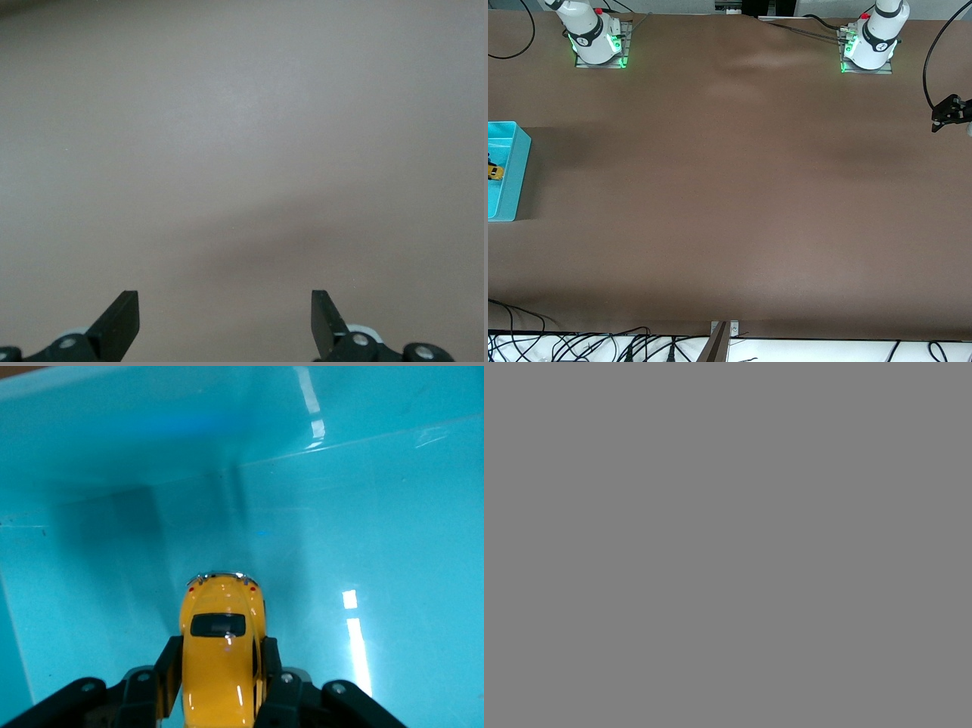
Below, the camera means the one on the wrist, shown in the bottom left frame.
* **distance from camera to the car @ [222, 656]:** 14 centimetres.
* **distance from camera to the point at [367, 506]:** 16 centimetres.
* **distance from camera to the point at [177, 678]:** 14 centimetres.
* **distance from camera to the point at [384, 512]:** 16 centimetres.
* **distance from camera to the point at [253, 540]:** 17 centimetres.
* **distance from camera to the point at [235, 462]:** 16 centimetres.
